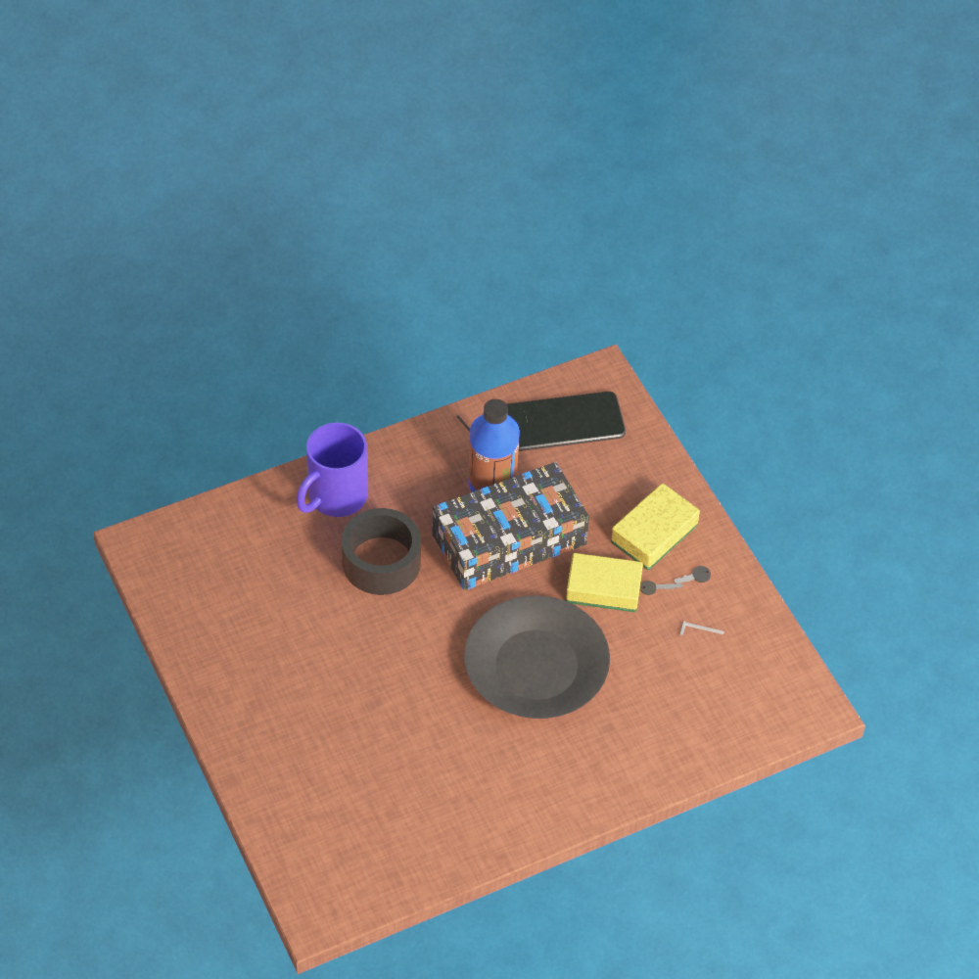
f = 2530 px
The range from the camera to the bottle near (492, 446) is 3.12 meters.
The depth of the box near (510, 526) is 3.12 meters.
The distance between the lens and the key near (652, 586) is 3.14 meters.
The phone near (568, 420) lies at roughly 3.28 meters from the camera.
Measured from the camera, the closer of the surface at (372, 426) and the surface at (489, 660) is the surface at (489, 660).
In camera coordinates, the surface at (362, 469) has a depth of 3.14 meters.
